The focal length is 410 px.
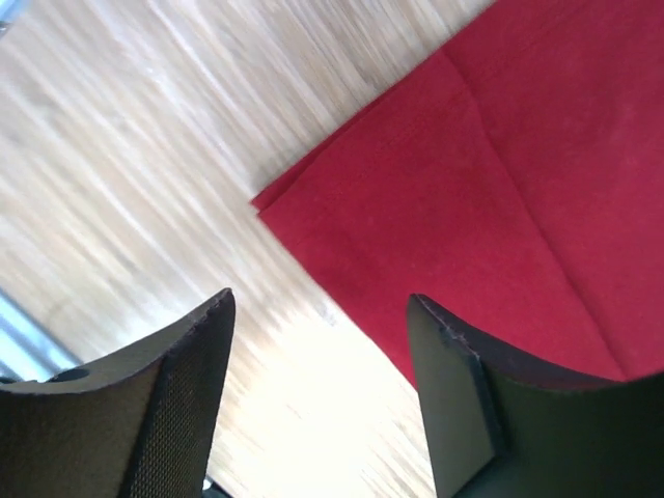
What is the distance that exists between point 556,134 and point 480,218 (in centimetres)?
5.0

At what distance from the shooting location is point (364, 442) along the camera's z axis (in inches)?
10.46

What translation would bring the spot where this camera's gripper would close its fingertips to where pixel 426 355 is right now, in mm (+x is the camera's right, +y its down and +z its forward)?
(32, 13, -27)

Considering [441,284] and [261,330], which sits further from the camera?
[261,330]

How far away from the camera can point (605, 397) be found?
4.6 centimetres

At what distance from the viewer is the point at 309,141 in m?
0.196

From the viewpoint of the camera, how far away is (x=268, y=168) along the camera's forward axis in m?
0.203

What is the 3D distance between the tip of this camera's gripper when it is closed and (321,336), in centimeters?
9.3

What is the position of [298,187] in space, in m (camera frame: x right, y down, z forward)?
(-0.017, -0.032, 0.204)

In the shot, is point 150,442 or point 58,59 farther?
point 58,59

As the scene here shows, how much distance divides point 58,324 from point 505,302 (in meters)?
0.265

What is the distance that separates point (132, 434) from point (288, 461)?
9.27 inches

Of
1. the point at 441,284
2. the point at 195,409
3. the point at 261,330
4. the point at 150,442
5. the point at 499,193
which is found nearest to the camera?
the point at 150,442

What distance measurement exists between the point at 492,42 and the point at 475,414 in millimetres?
157

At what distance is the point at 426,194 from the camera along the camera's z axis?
200mm

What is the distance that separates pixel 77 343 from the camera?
25.4cm

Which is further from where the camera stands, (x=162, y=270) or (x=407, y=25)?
(x=162, y=270)

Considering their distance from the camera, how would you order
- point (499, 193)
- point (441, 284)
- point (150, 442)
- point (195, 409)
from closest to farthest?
1. point (150, 442)
2. point (195, 409)
3. point (499, 193)
4. point (441, 284)

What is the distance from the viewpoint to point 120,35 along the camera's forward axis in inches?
7.25

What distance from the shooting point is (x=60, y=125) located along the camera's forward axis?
0.663ft

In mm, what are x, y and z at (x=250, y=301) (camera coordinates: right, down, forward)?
(-47, 29, 232)

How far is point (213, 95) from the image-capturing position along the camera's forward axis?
7.54 inches

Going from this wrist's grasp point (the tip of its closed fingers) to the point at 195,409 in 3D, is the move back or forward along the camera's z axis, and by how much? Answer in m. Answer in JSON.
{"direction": "back", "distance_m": 0.044}

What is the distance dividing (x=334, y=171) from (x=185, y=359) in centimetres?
12.6

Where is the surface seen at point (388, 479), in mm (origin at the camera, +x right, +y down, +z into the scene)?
(38, 157, 277)

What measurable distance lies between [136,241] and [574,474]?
8.76 inches

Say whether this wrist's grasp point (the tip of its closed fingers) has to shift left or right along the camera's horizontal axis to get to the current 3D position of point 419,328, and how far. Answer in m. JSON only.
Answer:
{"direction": "right", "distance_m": 0.031}
